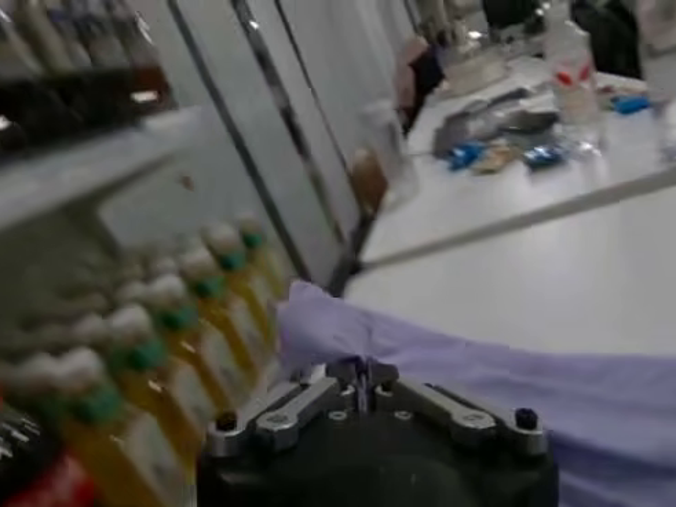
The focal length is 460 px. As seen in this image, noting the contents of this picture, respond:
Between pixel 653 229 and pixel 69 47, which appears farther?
pixel 69 47

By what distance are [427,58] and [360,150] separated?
4.794 ft

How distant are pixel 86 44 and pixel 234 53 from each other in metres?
1.75

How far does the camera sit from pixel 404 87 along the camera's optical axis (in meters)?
4.53

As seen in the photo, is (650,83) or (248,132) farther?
(248,132)

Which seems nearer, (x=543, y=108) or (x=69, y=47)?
(x=69, y=47)

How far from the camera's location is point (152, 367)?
0.48m

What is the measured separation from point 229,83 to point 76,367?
1841 mm

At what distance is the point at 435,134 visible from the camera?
1338 mm

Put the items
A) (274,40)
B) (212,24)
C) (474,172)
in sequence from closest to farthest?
(474,172), (212,24), (274,40)

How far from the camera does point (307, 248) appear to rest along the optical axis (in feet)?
7.51

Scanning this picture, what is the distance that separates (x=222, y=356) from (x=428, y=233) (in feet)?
1.18

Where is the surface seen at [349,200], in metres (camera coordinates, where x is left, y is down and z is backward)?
(-0.073, -0.351, -3.034)

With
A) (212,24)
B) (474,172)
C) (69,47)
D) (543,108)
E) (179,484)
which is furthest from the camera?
(212,24)

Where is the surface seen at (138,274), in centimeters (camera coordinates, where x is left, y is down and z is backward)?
(26.1, 2.8, -58.9)

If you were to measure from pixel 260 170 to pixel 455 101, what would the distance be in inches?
35.93

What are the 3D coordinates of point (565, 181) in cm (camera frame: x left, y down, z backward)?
(-33.3, -10.6, -66.8)

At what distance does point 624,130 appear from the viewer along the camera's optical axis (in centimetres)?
75.5

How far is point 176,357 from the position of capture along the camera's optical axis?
1.658 ft

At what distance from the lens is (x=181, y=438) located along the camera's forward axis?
467 millimetres

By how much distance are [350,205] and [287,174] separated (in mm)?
818

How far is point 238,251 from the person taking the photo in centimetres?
69.0

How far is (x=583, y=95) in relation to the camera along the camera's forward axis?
2.342 ft
